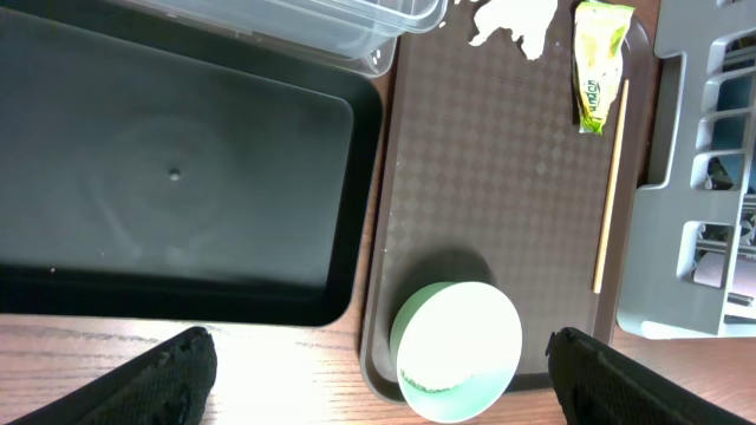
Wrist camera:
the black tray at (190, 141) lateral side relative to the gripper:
Left.
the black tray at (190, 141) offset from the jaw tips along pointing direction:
19.7 cm.
